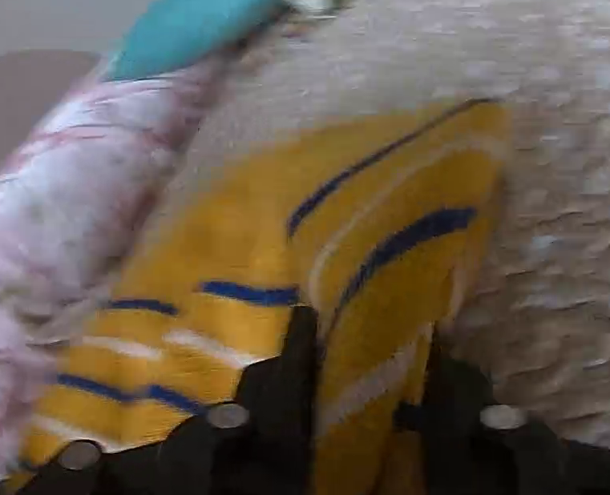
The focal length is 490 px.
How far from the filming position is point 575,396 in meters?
0.148

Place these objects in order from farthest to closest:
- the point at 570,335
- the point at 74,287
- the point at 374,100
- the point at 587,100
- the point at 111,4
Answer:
the point at 111,4, the point at 74,287, the point at 374,100, the point at 587,100, the point at 570,335

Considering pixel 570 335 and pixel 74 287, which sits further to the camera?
pixel 74 287

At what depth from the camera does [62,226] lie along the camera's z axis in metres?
0.650

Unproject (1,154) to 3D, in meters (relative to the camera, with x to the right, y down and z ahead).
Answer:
(-1.069, -0.289, 1.459)

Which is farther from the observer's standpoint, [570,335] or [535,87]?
[535,87]

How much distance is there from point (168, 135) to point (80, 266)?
0.261m

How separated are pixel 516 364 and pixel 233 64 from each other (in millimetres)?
847

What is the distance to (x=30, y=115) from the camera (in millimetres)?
1550

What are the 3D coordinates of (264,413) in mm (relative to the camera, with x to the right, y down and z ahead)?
(-8, 31, 89)

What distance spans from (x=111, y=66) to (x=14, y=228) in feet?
1.021

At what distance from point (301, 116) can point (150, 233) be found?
343 mm

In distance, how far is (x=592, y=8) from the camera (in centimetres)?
22.5

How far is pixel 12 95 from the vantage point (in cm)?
150.4

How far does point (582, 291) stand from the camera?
16.6 cm

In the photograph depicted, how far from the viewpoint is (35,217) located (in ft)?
2.079

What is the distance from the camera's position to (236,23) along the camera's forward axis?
710 millimetres

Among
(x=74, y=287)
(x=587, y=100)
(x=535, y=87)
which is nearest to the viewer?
(x=587, y=100)

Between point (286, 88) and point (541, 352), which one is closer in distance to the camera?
point (541, 352)

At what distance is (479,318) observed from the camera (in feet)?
0.653

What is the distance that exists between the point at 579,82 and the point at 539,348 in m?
0.140

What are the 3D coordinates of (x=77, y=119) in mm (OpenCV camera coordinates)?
(-367, -192, 705)

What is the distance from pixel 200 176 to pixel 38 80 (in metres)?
1.404
